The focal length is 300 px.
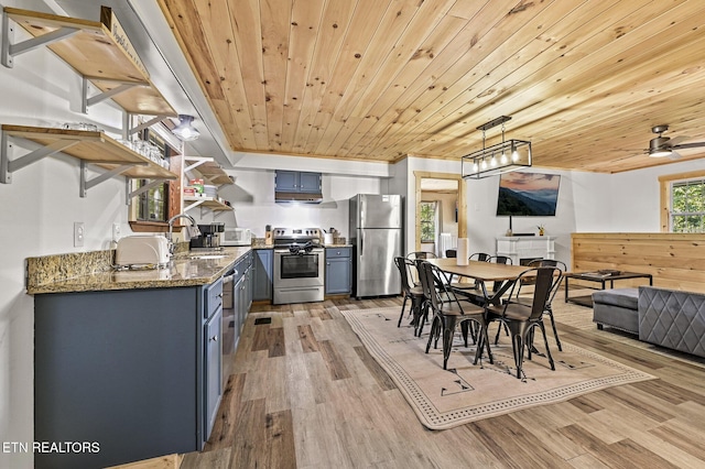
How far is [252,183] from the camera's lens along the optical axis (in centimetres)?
519

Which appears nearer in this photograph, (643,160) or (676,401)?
(676,401)

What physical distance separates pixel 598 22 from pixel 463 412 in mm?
2566

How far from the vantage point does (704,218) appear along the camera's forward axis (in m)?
5.35

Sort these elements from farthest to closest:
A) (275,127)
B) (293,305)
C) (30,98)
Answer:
(293,305), (275,127), (30,98)

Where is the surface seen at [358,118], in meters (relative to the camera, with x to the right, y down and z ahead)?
(0.07, -1.34, 3.46)

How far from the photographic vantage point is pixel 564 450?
1570 mm

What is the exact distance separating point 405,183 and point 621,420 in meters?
3.93

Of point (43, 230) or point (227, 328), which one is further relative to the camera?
point (227, 328)

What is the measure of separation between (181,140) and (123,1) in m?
2.03

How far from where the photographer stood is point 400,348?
2.92m

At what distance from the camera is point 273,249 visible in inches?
183

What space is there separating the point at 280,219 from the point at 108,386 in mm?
4039

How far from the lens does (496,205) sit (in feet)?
18.7

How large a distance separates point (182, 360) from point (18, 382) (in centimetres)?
58

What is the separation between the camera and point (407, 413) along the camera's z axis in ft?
6.26

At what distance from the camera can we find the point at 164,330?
57.1 inches

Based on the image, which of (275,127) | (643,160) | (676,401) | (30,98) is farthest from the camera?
(643,160)

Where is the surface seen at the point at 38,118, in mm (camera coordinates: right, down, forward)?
(-1349, -499, 1286)

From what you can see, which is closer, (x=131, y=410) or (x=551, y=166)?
(x=131, y=410)

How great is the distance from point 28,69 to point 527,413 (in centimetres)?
310

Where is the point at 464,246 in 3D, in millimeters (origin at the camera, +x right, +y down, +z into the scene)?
(1228, 127, 3293)

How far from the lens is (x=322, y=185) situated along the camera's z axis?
5516mm
